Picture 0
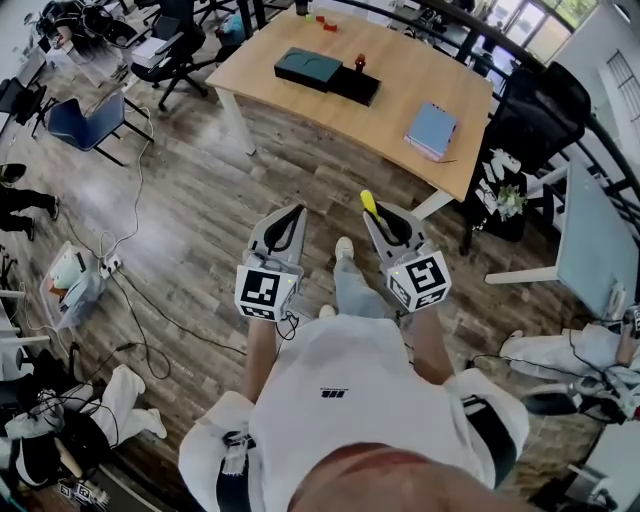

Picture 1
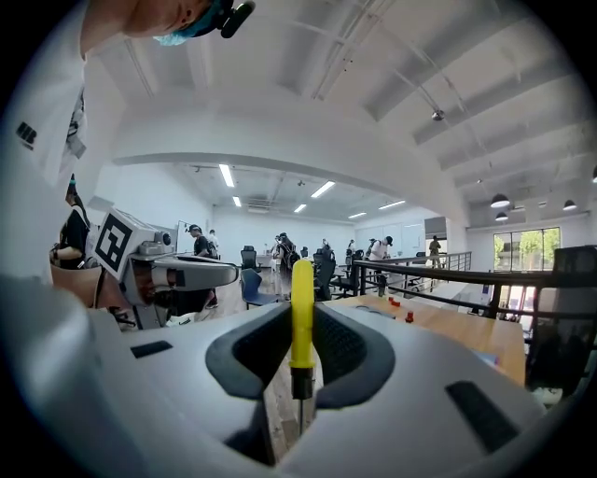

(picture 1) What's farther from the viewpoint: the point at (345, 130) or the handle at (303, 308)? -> The point at (345, 130).
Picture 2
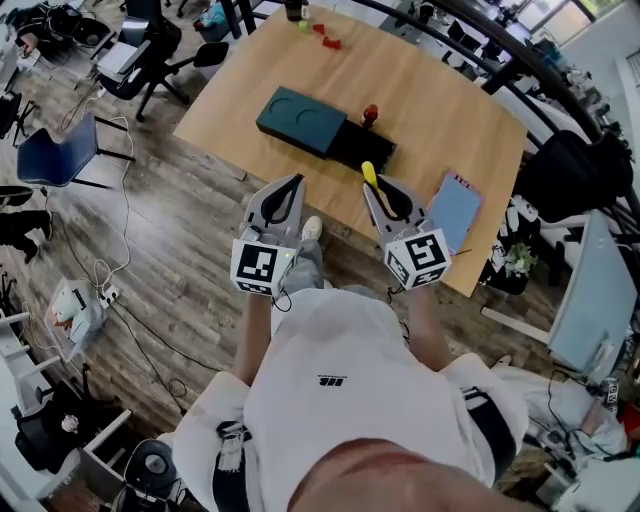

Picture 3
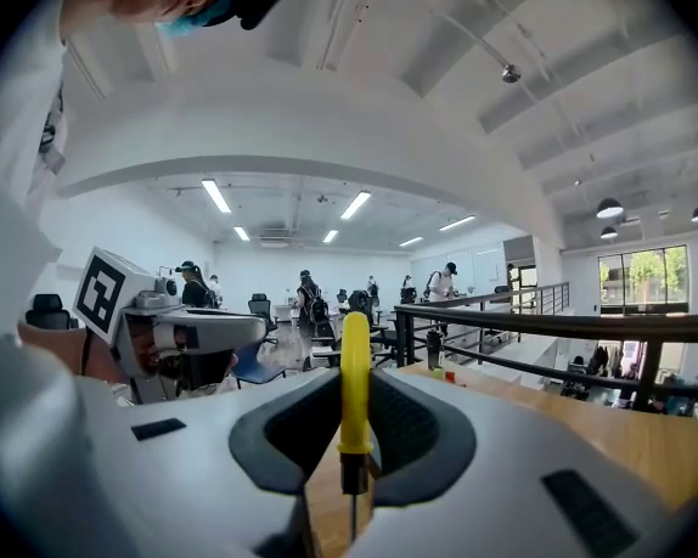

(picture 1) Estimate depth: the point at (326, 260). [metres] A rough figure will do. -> Approximately 2.1 m.
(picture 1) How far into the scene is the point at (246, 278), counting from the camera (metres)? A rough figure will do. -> Approximately 1.9 m.
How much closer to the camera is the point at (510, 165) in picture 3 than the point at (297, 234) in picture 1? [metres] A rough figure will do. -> 3.3 m.
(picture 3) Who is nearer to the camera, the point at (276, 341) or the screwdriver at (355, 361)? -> The screwdriver at (355, 361).
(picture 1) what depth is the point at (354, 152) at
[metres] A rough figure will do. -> Approximately 1.9 m.
